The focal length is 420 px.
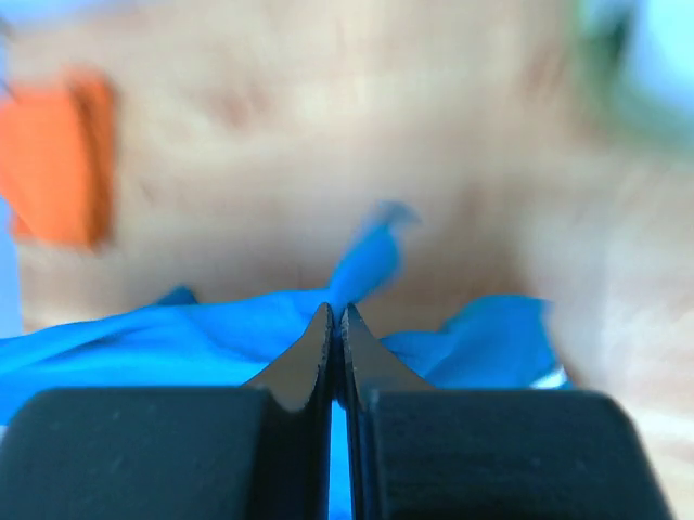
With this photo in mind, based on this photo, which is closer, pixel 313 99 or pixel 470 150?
pixel 470 150

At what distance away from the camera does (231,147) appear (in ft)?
1.573

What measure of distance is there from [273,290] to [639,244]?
1.131 feet

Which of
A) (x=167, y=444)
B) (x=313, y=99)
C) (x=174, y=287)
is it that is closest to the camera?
(x=167, y=444)

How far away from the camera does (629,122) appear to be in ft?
1.063

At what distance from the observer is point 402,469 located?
3.1 centimetres

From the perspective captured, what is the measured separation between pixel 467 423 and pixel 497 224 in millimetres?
363

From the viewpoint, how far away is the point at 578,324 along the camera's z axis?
13.73 inches

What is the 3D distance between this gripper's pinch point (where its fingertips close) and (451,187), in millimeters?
268

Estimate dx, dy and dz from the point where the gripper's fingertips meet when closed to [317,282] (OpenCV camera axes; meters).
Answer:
(-0.025, 0.005, 0.298)

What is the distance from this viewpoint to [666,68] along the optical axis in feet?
1.023

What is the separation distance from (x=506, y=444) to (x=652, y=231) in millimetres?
374

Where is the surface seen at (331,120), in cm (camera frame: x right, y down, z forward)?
(-1.1, -14.0, 42.7)

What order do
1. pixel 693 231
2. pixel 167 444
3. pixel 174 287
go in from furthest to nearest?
1. pixel 174 287
2. pixel 693 231
3. pixel 167 444

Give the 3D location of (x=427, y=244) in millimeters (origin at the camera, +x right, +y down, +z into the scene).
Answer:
(80, -13, 396)

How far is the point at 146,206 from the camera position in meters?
0.540

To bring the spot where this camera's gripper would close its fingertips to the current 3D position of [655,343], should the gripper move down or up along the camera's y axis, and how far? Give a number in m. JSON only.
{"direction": "down", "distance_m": 0.048}

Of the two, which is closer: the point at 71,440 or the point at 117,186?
the point at 71,440

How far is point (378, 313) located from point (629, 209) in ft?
0.760

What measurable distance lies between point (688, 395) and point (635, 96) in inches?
9.26

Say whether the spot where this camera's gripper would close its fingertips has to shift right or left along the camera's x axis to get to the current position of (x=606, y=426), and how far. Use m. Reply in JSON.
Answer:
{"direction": "right", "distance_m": 0.021}

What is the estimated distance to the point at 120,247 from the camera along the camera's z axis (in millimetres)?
565

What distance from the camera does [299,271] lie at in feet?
1.492

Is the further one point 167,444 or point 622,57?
point 622,57

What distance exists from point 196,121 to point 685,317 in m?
0.515

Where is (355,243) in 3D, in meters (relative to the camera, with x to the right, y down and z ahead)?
(0.013, -0.015, 0.424)

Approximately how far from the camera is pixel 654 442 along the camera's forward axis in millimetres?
332
